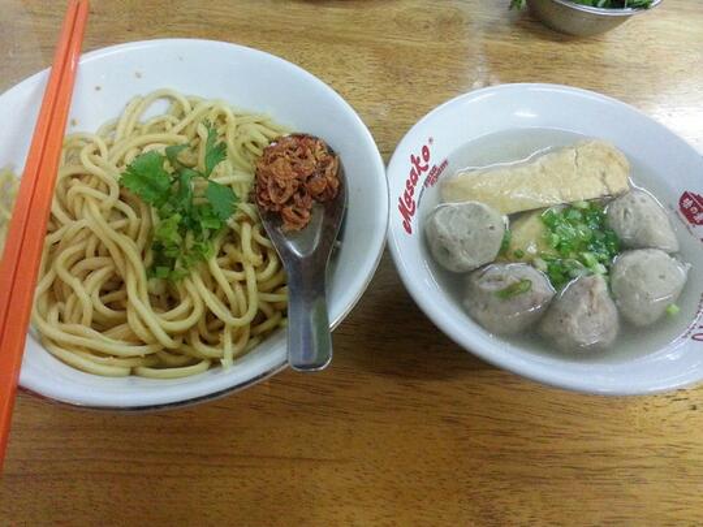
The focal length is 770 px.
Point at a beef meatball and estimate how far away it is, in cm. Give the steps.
Position in the image: (507, 297)
Endpoints: (464, 301), (553, 293)
Apparent size = sqrt((553 - 464)**2 + (301 - 293)**2) = 89 px
Real size ~ 4.7 cm
Depth = focal length * real size / apparent size = 770 * 4.7 / 89 = 40.7 cm
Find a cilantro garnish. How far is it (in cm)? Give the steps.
Position in the image: (181, 204)
Endpoints: (181, 145), (182, 277)
Apparent size = sqrt((182 - 181)**2 + (277 - 145)**2) = 132 px
Real size ~ 6.6 cm
Depth = focal length * real size / apparent size = 770 * 6.6 / 132 = 38.5 cm
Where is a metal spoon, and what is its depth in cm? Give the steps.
Position in the image: (309, 279)
Endpoints: (303, 370), (330, 148)
Apparent size = sqrt((330 - 303)**2 + (370 - 148)**2) = 224 px
Real size ~ 10.7 cm
Depth = focal length * real size / apparent size = 770 * 10.7 / 224 = 36.8 cm
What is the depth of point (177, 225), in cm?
37.8
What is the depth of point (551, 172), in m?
0.462
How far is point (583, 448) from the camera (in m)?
0.394
